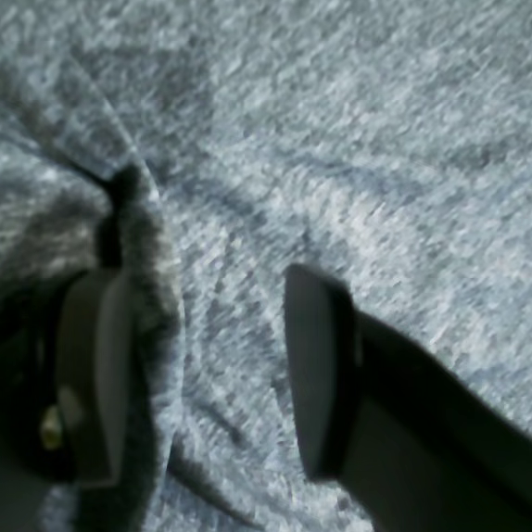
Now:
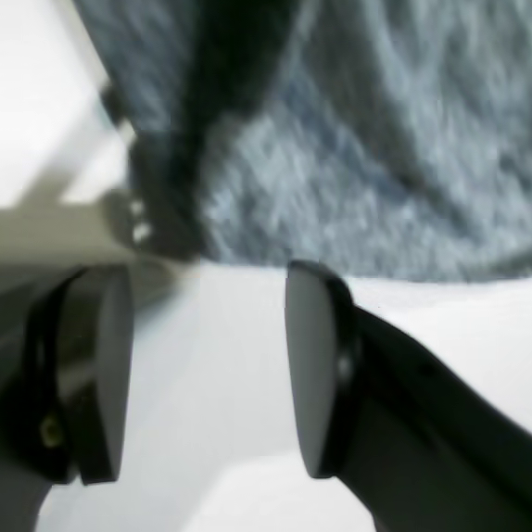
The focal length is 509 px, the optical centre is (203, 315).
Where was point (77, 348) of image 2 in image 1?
on the gripper
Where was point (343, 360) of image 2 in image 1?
on the gripper
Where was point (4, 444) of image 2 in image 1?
on the gripper
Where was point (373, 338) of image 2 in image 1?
on the gripper
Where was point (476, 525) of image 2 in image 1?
on the gripper
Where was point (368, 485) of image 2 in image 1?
on the gripper
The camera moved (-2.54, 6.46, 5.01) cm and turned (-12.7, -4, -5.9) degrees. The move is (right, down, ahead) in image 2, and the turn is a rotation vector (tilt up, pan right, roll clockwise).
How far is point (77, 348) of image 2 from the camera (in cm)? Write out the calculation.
In image 1: it moves with the camera, so can't triangulate
Depth ≈ 8.2 cm
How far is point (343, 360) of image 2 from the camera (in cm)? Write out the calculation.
In image 1: it moves with the camera, so can't triangulate
Depth ≈ 8.2 cm
